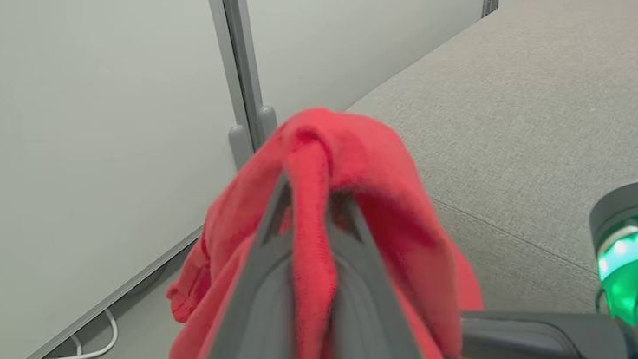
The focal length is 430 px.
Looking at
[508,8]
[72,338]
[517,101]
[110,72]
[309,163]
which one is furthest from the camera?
[508,8]

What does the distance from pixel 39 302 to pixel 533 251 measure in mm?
664

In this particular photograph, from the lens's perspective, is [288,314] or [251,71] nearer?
[288,314]

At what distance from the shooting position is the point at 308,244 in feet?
0.259

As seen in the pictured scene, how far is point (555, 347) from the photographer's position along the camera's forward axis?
0.384ft

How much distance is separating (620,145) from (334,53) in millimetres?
629

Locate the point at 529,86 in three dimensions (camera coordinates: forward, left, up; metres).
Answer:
(0.559, -0.284, 0.126)

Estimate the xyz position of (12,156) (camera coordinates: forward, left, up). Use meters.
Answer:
(0.531, 0.387, 0.029)

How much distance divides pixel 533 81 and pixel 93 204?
26.01 inches

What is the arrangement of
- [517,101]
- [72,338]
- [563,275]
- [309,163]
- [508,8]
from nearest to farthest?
1. [309,163]
2. [563,275]
3. [517,101]
4. [72,338]
5. [508,8]

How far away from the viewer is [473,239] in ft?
1.411

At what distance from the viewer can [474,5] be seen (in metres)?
1.411

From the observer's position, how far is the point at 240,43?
29.19 inches

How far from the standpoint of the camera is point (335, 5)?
887mm

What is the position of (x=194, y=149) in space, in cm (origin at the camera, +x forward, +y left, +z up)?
(75.0, 21.8, 5.4)

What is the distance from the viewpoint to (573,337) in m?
0.118

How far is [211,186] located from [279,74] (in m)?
0.258

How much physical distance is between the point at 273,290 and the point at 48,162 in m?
0.609

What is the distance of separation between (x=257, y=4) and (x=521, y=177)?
1.753 feet

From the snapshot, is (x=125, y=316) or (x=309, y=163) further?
(x=125, y=316)

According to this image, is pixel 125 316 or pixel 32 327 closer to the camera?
pixel 32 327

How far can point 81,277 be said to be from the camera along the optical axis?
0.670 metres

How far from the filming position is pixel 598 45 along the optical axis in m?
0.627
